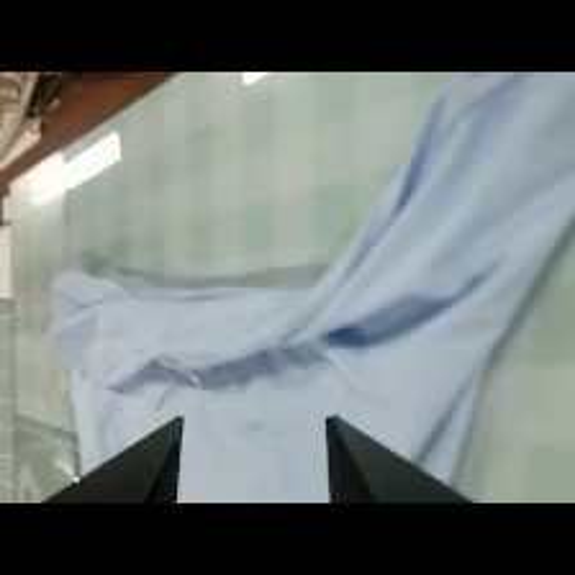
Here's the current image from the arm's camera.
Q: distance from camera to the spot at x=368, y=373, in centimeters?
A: 37.5
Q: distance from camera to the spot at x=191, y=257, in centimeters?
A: 52.0
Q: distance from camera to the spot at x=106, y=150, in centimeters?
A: 64.9
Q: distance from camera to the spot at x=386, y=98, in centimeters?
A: 34.8
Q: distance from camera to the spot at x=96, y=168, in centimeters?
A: 67.1
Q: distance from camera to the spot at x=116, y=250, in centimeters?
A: 63.5
